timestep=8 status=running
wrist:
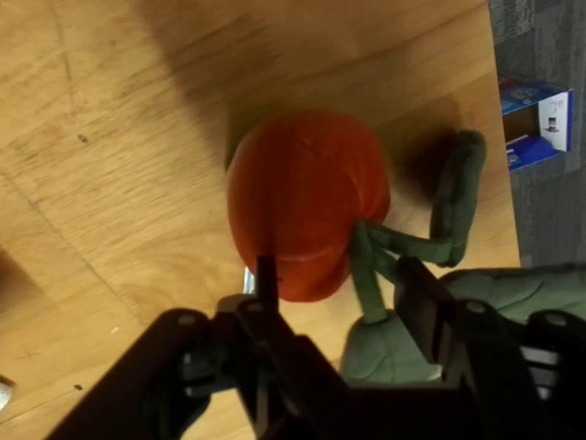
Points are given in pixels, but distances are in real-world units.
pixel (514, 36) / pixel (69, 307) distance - 128.4 cm
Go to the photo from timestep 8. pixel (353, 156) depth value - 18.2 cm
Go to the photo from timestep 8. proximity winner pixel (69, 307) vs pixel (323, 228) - pixel (323, 228)
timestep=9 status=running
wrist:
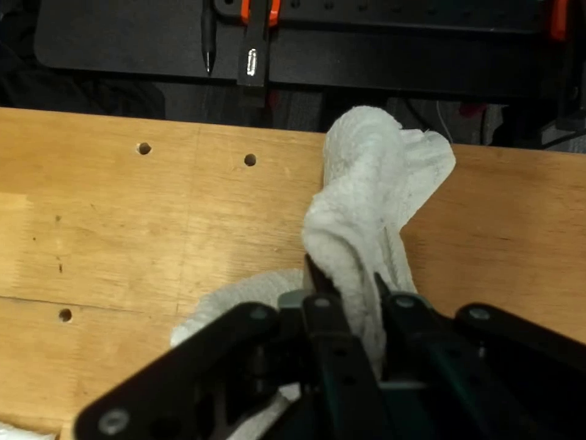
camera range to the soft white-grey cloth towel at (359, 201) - 15.5 cm
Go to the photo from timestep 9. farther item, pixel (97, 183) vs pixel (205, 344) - pixel (97, 183)
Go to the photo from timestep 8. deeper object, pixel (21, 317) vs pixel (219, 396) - pixel (219, 396)
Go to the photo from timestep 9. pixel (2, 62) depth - 119.1 cm
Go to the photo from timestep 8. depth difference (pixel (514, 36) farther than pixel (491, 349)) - 109.7 cm
